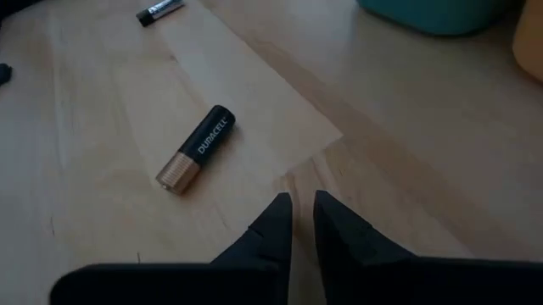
Q1. Give the sideways direction in the photo in which the teal bin located at (439, 17) must be moved to align with the gripper.
A1. left

Q2. Which direction should the gripper move sideways to give the battery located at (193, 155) a wide berth?
A2. right

Q3. Which direction, right or left, gets the yellow bin located at (529, 36) over to the battery?
A3. left

Q4. In this photo, which way must the battery travel vertically to reach the teal bin located at (439, 17): up or down?
A4. up

Q5. In the image, does the battery appear up or down from the yellow bin located at (529, 36)?
A5. down

